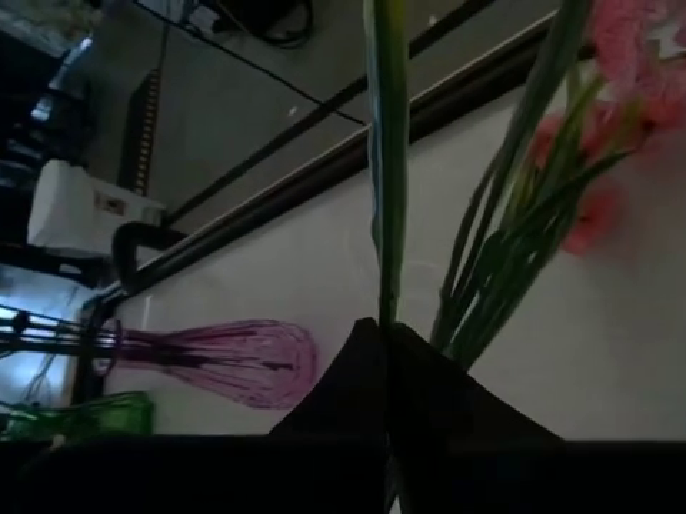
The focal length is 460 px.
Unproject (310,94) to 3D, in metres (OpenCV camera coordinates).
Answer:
(-0.128, -0.643, 1.853)

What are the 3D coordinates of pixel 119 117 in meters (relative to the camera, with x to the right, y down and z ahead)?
(-1.763, -1.097, 3.655)

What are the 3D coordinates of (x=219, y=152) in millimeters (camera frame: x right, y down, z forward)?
(-617, -523, 2324)

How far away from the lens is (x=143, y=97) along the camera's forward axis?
3376mm

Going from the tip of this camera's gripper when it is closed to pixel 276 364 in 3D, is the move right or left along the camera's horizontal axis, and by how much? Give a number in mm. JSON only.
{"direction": "left", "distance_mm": 59}

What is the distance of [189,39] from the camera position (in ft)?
9.856

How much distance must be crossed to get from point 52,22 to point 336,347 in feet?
17.391

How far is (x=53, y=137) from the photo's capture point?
4.231 metres

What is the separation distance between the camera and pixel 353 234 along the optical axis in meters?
0.361

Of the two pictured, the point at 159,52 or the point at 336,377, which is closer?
the point at 336,377

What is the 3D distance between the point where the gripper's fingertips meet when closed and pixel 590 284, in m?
0.165

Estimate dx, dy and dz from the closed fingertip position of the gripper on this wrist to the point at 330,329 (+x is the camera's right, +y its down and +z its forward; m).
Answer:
(-0.020, 0.035, 0.245)

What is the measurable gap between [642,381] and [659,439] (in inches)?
0.97

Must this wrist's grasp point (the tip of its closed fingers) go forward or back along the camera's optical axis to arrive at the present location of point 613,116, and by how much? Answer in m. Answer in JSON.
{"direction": "forward", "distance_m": 0.113}

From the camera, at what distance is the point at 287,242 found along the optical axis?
42.0 cm

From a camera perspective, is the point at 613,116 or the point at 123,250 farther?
the point at 123,250

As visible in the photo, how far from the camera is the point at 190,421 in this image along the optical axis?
0.463 metres

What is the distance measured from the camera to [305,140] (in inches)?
71.90

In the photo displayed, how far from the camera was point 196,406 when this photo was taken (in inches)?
18.17

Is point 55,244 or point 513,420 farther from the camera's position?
point 55,244

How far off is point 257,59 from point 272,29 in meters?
0.151

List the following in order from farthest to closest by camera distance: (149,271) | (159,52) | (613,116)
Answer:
(159,52) > (149,271) > (613,116)

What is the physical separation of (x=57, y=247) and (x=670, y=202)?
2668 millimetres

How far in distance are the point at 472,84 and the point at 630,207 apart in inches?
5.11

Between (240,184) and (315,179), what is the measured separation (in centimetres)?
177.9

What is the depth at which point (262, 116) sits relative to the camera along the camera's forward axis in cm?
211.5

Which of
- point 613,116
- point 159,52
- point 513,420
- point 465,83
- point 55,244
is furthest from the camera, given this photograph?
point 159,52
